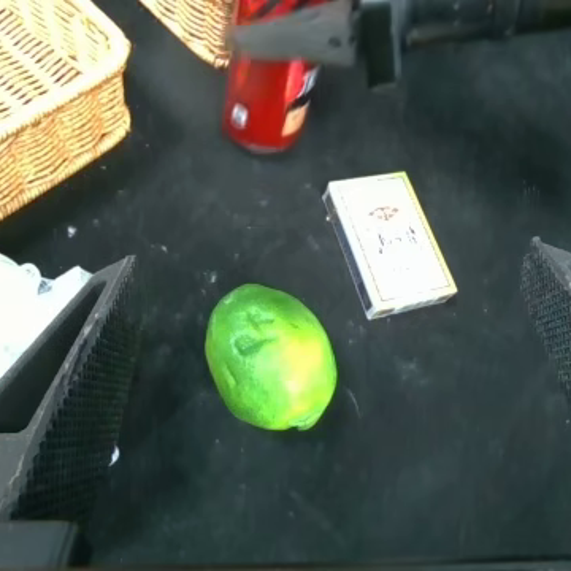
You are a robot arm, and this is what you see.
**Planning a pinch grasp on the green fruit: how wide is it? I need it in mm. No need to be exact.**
66

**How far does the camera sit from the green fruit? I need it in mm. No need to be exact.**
249

